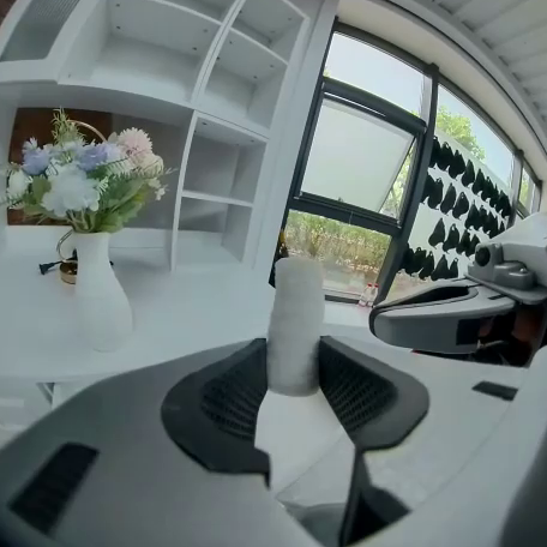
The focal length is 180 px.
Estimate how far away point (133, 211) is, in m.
0.259
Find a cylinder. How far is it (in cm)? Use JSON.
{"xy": [296, 312], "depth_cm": 10.2}
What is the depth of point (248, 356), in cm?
7.7
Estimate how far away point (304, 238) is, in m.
1.377
